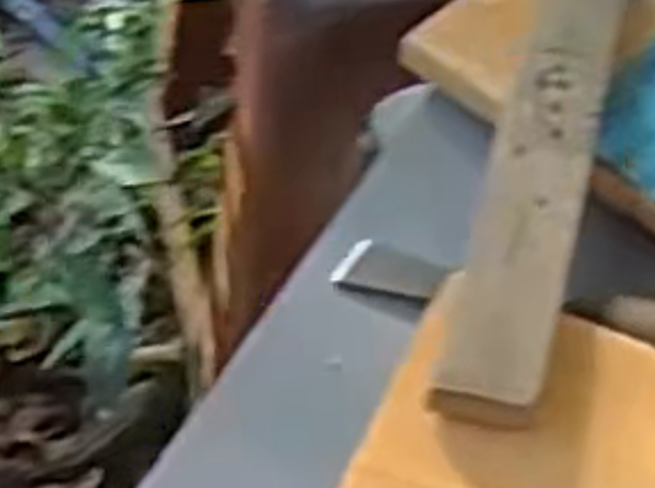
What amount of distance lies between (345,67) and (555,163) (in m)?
0.192

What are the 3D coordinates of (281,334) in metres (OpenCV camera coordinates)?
(-0.020, 0.039, 0.621)

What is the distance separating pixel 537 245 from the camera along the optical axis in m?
0.594

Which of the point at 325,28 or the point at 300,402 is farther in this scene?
the point at 325,28

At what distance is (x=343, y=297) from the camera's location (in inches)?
25.37

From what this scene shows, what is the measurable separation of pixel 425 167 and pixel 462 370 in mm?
158

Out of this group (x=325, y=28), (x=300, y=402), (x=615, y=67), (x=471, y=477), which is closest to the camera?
(x=471, y=477)

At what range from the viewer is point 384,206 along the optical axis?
26.71 inches

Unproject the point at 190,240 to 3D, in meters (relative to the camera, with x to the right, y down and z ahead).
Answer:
(-0.099, -0.002, 1.032)

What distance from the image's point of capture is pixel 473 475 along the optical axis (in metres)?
0.544

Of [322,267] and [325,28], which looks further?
[325,28]

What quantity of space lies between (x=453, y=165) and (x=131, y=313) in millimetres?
307

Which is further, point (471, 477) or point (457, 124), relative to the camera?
point (457, 124)

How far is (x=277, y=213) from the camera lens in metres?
0.820

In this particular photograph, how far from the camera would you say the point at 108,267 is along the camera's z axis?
90.8 centimetres

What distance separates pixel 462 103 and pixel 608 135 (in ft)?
0.237

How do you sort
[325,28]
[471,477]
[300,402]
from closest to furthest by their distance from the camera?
[471,477] < [300,402] < [325,28]

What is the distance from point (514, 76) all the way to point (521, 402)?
178 millimetres

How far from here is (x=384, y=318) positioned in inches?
25.50

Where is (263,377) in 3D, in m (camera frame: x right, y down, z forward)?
(-0.027, 0.057, 0.610)

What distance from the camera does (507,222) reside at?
23.65 inches

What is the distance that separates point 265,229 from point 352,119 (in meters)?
0.090

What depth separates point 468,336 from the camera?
56.3 cm
